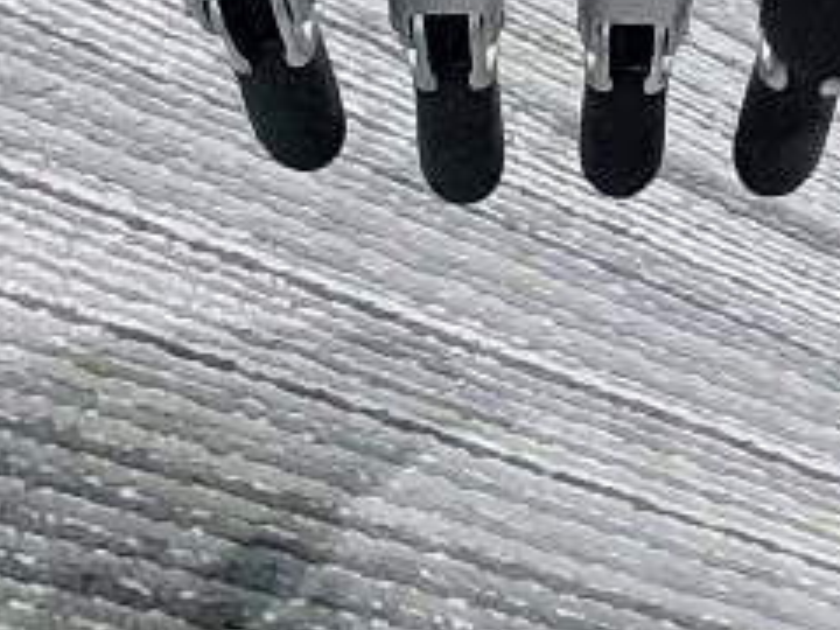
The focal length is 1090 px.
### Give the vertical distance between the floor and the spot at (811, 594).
It's 0 millimeters up.

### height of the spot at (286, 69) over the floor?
It's 112 millimeters up.

